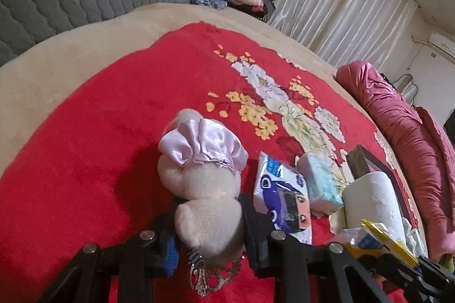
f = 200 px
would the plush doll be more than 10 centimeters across nope
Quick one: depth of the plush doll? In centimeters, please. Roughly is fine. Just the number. 11
